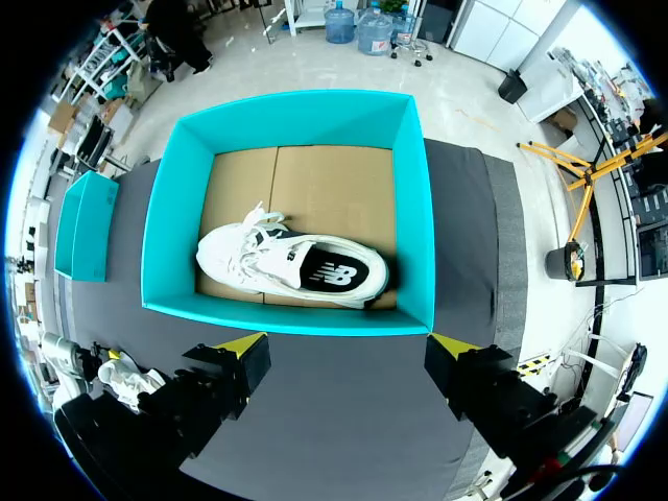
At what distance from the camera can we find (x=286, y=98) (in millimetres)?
234

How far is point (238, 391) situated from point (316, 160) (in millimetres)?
364

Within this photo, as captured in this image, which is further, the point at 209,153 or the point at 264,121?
the point at 209,153

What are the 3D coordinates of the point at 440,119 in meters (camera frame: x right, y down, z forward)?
(0.650, -0.970, 1.226)

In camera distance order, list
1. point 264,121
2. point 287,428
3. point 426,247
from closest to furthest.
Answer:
1. point 426,247
2. point 264,121
3. point 287,428

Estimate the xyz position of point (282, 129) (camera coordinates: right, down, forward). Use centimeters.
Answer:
(-10.9, -20.9, 30.6)

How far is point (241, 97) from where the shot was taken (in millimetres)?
1225

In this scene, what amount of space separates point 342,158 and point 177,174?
0.29m

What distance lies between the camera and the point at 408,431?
31.5cm

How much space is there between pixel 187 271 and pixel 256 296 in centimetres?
13.7

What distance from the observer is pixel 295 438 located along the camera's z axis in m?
0.31

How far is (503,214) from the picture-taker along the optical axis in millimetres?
362

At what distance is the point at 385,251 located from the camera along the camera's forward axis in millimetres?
345

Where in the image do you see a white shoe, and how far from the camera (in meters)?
(293, 266), 0.224 meters

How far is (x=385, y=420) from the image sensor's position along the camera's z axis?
0.32 meters

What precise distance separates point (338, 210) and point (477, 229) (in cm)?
25.7

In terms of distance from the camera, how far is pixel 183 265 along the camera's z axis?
293 mm

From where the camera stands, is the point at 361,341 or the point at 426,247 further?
the point at 361,341
